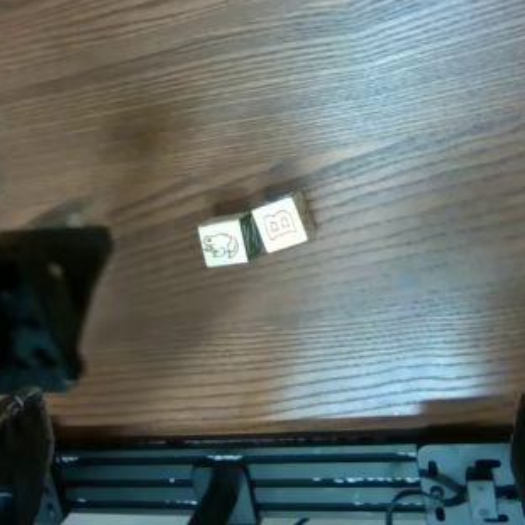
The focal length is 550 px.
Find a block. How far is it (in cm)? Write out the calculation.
Location: (280, 217)
Edge pixels: (259, 231), (309, 213)
Size in pixels = √((309 − 259)² + (231 − 213)²) = 53 px
Physical size ≈ 3.4 cm
Distance from the camera = focal length × physical size / size in pixels = 550 × 3.4 / 53 = 35.3 cm
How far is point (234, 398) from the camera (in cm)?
42.9
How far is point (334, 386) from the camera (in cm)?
40.4
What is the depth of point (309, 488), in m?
0.41
